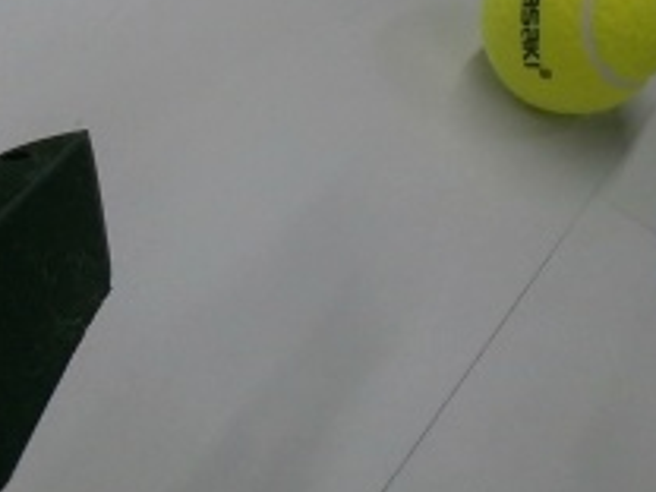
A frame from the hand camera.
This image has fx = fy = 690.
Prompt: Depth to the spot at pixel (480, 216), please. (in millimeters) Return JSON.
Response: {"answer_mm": 220}

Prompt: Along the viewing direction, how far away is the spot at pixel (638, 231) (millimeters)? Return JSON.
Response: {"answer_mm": 228}

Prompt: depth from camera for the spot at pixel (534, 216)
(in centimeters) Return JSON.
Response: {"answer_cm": 22.4}

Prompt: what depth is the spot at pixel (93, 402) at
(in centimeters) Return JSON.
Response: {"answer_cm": 16.8}

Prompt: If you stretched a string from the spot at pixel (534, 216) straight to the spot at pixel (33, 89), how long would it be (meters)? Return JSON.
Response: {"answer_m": 0.166}

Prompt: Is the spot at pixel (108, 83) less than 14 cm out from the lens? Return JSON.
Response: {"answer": false}

